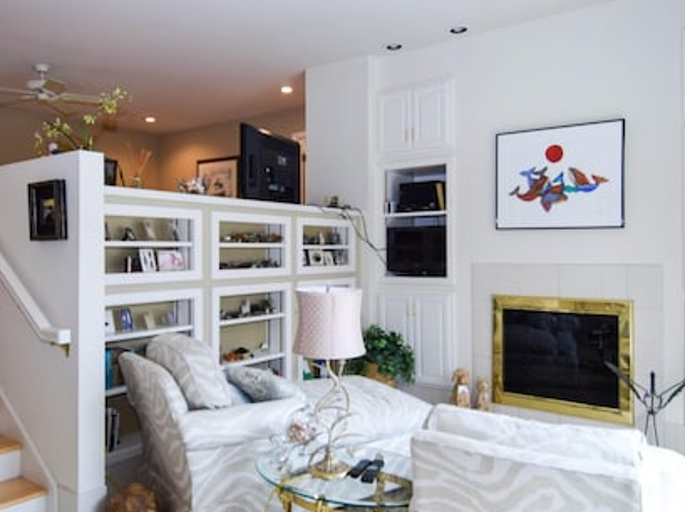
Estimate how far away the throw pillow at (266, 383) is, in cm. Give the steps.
Opposite edges: (227, 380), (299, 392)
Real size ≈ 39.4 cm
Apparent size = √((299 − 227)² + (392 − 380)²) = 73 px
Focal length ≈ 590 px
Depth = focal length × real size / apparent size = 590 × 39.4 / 73 = 318.4 cm
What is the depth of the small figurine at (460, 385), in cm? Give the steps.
Opposite edges: (461, 368), (461, 407)
Real size ≈ 30.7 cm
Apparent size = 407 − 368 = 39 px
Depth = focal length × real size / apparent size = 590 × 30.7 / 39 = 464.4 cm
